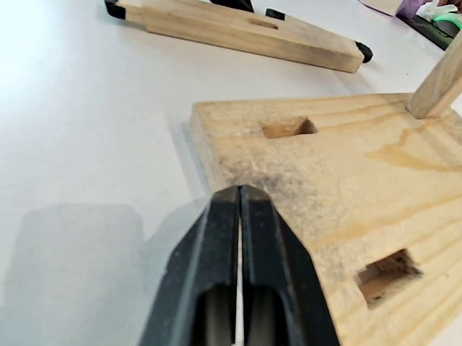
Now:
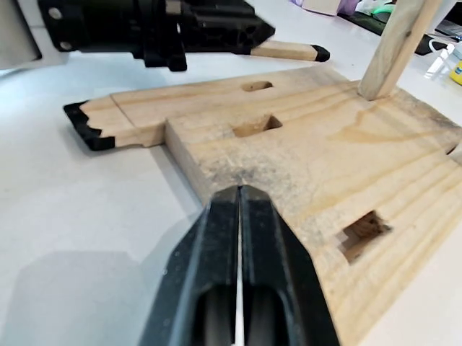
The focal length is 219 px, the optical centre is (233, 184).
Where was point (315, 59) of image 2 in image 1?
[362, 60]
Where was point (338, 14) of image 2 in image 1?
[396, 15]
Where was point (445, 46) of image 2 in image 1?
out of view
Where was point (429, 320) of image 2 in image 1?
out of view
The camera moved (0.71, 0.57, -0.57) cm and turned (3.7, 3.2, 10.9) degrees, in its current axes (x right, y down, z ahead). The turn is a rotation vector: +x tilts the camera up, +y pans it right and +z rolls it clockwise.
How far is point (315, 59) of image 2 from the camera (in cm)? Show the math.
Same point in image 1: (362, 60)
Lens distortion: small
Without the rotation = (362, 60) rotated by (-3.7, -3.2, -10.9) degrees = (319, 62)
Shift in x = 319 − 315 = 4 px, too small to triangulate
Depth ≈ 28.8 cm
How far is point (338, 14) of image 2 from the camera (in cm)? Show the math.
Same point in image 1: (396, 15)
Lens distortion: small
Without the rotation = (396, 15) rotated by (-3.7, -3.2, -10.9) degrees = (340, 18)
Shift in y = 18 − 14 = 4 px, too small to triangulate
Depth ≈ 54.7 cm
